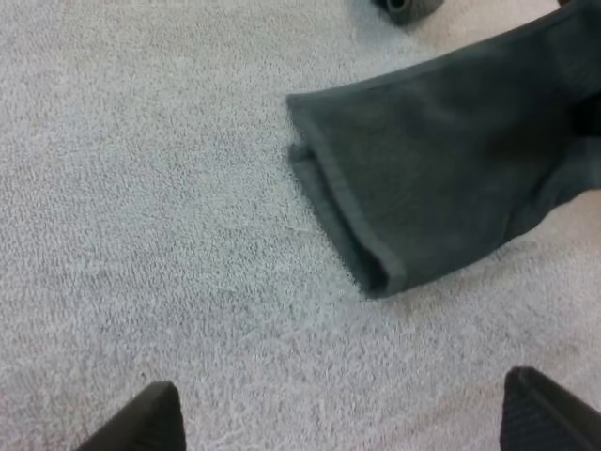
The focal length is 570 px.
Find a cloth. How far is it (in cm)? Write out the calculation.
Location: (426, 163)
Edges: (437, 58), (500, 245)
Size in the image = sqrt((500 - 437)^2 + (245 - 58)^2) = 197 px
Actual size: about 15.7 cm
Depth = focal length * actual size / size in the image = 570 * 15.7 / 197 = 45.4 cm
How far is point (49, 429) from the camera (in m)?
0.247
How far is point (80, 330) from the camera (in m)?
0.268
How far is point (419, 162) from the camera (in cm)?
41.6
